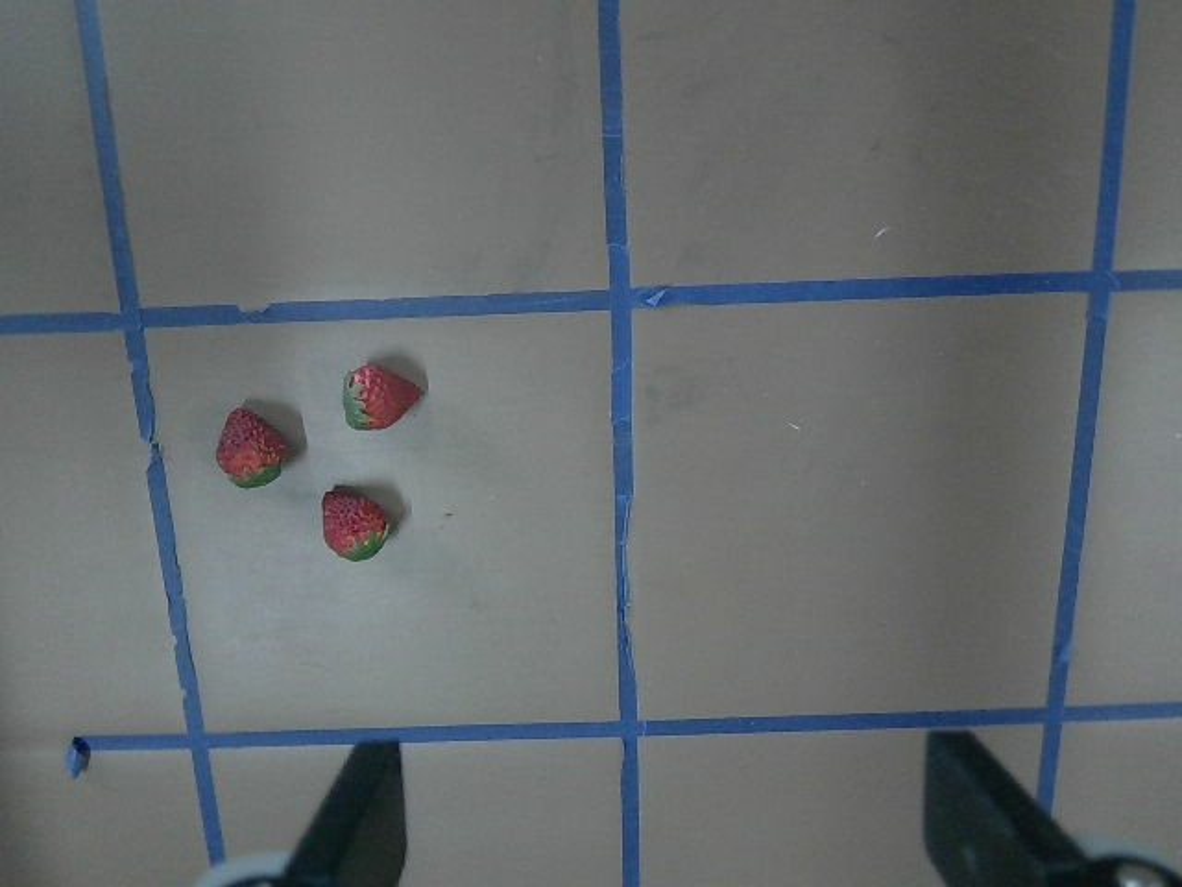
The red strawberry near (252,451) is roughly 3 cm across.
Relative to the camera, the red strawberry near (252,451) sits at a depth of 41 cm.
